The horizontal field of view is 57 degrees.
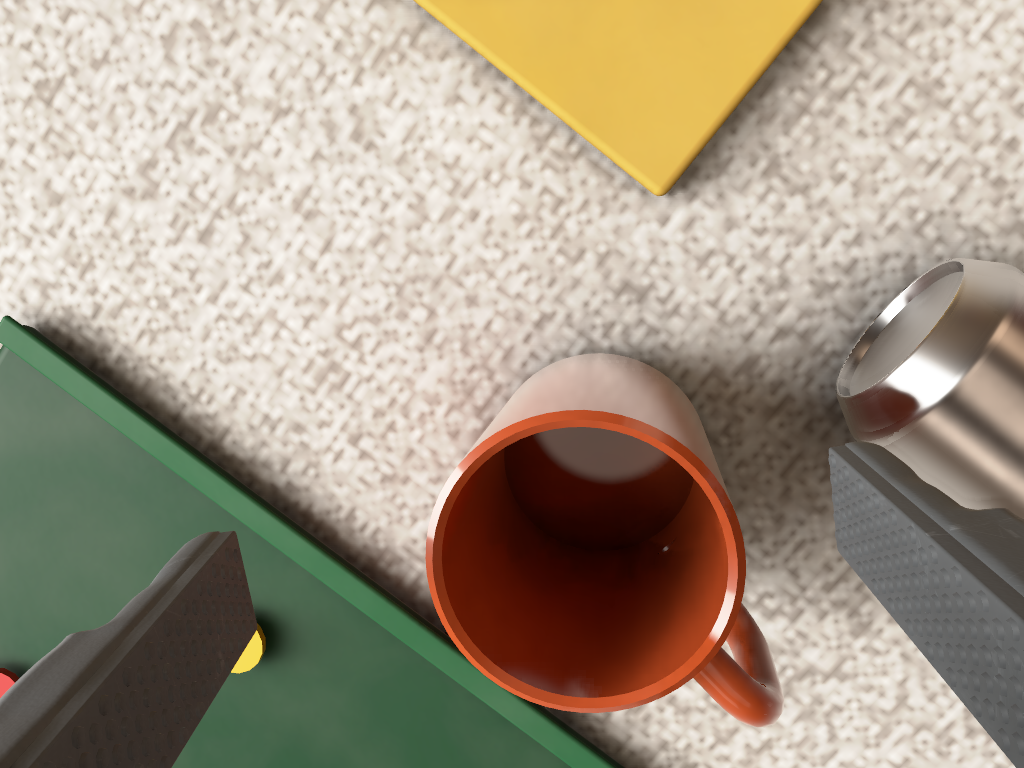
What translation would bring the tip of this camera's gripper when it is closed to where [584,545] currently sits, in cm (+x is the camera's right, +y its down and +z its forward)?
(2.0, 2.1, 11.5)

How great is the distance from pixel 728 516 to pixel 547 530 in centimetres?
11.5

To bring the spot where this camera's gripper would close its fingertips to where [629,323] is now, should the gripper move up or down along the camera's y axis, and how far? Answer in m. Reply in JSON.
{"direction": "up", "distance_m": 0.054}

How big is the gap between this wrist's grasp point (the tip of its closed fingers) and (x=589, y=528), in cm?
11.7

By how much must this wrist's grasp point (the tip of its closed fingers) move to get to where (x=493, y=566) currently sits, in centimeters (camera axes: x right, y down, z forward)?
(-1.0, 1.8, 6.5)

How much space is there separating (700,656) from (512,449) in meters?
0.113

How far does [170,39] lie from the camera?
31.3cm

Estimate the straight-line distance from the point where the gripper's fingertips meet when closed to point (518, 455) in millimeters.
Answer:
113

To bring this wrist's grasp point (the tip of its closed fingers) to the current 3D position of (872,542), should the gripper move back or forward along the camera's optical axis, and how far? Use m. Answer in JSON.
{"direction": "back", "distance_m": 0.028}

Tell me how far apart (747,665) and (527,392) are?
0.099 metres

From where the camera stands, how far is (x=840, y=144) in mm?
291

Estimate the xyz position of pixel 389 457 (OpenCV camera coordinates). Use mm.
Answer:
(-43, 26, 330)

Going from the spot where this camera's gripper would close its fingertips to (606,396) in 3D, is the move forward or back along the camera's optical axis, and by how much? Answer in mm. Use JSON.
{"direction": "forward", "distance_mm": 28}

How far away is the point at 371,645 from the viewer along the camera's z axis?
0.334 meters

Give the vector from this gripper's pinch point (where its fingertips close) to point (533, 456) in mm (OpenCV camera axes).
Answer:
(2, -10, 112)

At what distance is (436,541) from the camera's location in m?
0.226

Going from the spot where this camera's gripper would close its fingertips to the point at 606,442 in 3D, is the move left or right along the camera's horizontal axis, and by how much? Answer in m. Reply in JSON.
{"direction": "right", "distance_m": 0.026}

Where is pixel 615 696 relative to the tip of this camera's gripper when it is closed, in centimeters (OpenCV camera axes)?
(2.0, 4.2, 2.3)

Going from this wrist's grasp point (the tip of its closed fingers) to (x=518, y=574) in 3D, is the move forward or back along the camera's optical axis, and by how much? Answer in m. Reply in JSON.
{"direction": "forward", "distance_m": 0.076}

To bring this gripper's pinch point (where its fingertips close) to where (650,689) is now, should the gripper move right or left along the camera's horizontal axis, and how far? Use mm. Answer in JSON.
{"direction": "right", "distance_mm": 28}
